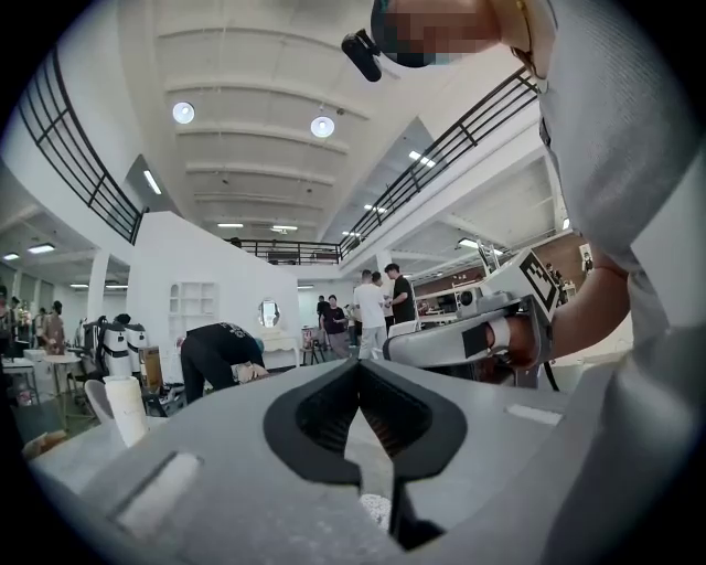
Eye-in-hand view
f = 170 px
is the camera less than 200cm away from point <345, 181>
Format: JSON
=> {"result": false}
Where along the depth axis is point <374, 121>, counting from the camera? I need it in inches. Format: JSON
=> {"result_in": 140.2}
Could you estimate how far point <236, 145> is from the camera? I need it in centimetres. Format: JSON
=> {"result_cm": 357.5}
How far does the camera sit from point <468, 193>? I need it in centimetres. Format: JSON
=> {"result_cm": 188.8}
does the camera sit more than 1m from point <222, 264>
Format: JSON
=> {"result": true}
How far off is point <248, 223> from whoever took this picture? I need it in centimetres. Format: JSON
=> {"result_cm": 680.0}
